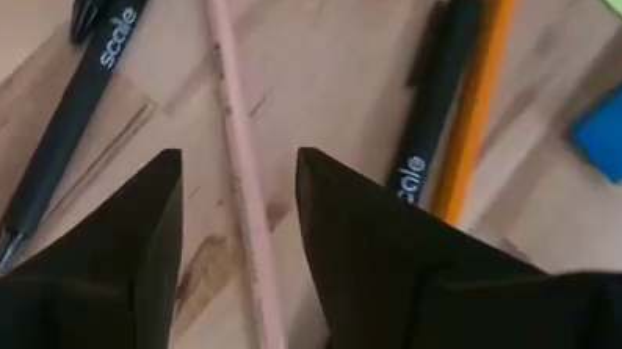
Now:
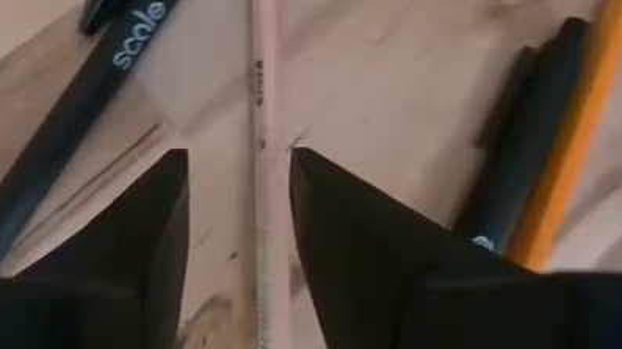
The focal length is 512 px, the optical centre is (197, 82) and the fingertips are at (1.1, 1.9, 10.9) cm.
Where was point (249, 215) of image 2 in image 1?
[227, 169]
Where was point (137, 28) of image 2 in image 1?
[115, 33]
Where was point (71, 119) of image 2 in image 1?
[74, 113]
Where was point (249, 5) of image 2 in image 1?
[204, 0]
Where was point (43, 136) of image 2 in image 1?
[53, 129]
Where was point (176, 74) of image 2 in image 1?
[153, 63]
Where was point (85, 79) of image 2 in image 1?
[79, 80]
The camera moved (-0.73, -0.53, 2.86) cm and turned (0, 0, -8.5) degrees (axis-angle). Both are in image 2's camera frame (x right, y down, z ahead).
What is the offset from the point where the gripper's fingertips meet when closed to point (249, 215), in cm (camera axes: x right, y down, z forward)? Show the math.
Match in image 1: (227, 169)
Lens distortion: small
With the camera's turn undone = (227, 169) rotated by (0, 0, 8.5) degrees = (214, 172)
Shift in y = 172 - 215 = -43 px
Pixels from centre = 172 - 82 = 90 px
Depth = (focal length * move down - pixels from centre * move ahead) / shift = (512 * (-0.53) - 90 * 2.86) / (-43) = (-271.36 - 257.4) / (-43) = -528.76 / (-43) = 12.3 cm
Right of the camera = (x - centre x) * depth / focal length = (249 - 197) * 12.3 / 512 = 1.2 cm
Down from the camera = (y - centre y) * depth / focal length = (215 - 82) * 12.3 / 512 = 3.2 cm
From the fingertips = (right, down, depth) - fingertips = (1.2, 3.2, 12.3) - (1.1, 1.9, 10.9) = (0.1, 1.3, 1.4) cm
Is that point where the fingertips would close? maybe
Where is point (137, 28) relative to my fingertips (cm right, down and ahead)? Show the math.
Match in image 1: (115, 33)
Lens distortion: small
With the camera's turn undone = (115, 33) rotated by (0, 0, 8.5) degrees = (123, 21)
Shift in x = 123 - 137 = -14 px
Pixels from centre = 123 - 197 = -74 px
Depth = (focal length * move right - pixels from centre * move ahead) / shift = (512 * (-0.73) - (-74) * 2.86) / (-14) = (-373.76 - (-211.64)) / (-14) = -162.12 / (-14) = 11.6 cm
Right of the camera = (x - centre x) * depth / focal length = (137 - 197) * 11.6 / 512 = -1.4 cm
Down from the camera = (y - centre y) * depth / focal length = (28 - 82) * 11.6 / 512 = -1.2 cm
From the fingertips = (right, down, depth) - fingertips = (-1.4, -1.2, 11.6) - (1.1, 1.9, 10.9) = (-2.5, -3.1, 0.7) cm
Is that point where the fingertips would close? no
